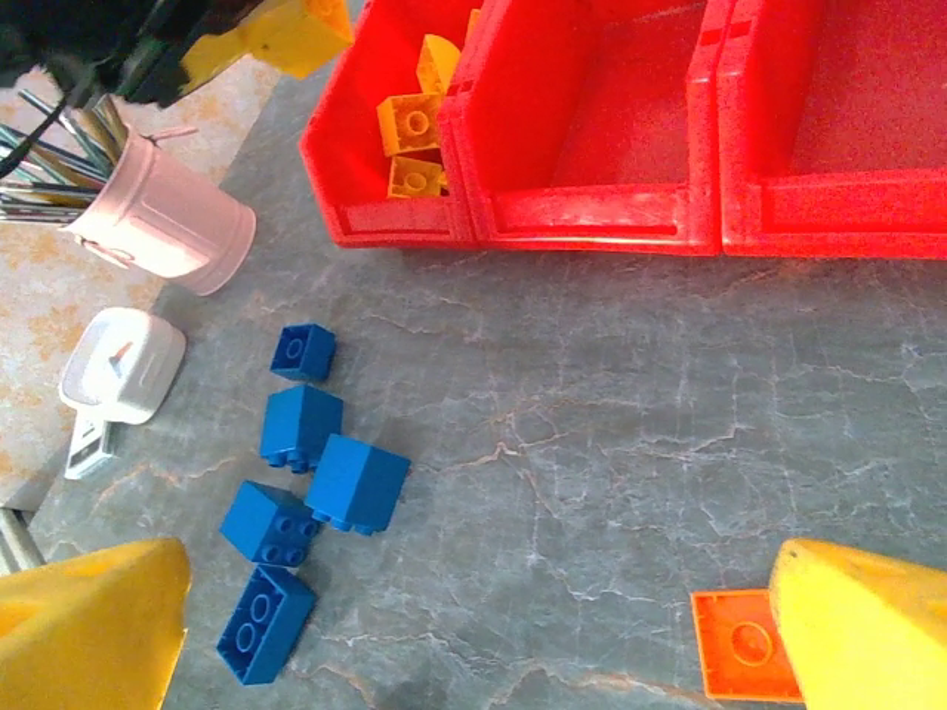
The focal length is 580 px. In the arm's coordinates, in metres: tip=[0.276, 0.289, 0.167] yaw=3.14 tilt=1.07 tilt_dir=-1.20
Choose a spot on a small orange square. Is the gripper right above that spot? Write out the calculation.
Small orange square: at (745, 661)
Going straight down, the gripper lands at: (706, 616)
Offset right in the image ≈ 0.009 m
Offset up in the image ≈ -0.014 m
Image right, in the arm's axes = (cos(yaw), sin(yaw)) = (cos(3.14), sin(3.14)) = (-1.000, 0.002)
Image up, in the arm's axes = (-sin(yaw), cos(yaw)) = (-0.002, -1.000)
Move = offset right · image right + offset up · image up = 0.009 · (-1.000, 0.002) + (-0.014) · (-0.002, -1.000) = (-0.009, 0.014) m
Goal = tip + move = (0.276, 0.289) + (-0.009, 0.014) = (0.267, 0.303) m
Length of the move = √((-0.009)² + 0.014²) = 0.017 m
Lined up (within 0.02 m)? 0.017 < 0.02, so yes
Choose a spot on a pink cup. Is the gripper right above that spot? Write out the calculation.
Pink cup: at (159, 218)
Going straight down, the gripper lands at: (706, 616)
Offset right in the image ≈ -0.335 m
Offset up in the image ≈ 0.284 m
Image right, in the arm's axes = (cos(yaw), sin(yaw)) = (cos(3.14), sin(3.14)) = (-1.000, 0.002)
Image up, in the arm's axes = (-sin(yaw), cos(yaw)) = (-0.002, -1.000)
Move = offset right · image right + offset up · image up = -0.335 · (-1.000, 0.002) + 0.284 · (-0.002, -1.000) = (0.334, -0.285) m
Goal = tip + move = (0.276, 0.289) + (0.334, -0.285) = (0.610, 0.004) m
Length of the move = √(0.334² + (-0.285)²) = 0.439 m
Lined up (within 0.02 m)? 0.439 ≥ 0.02, so no
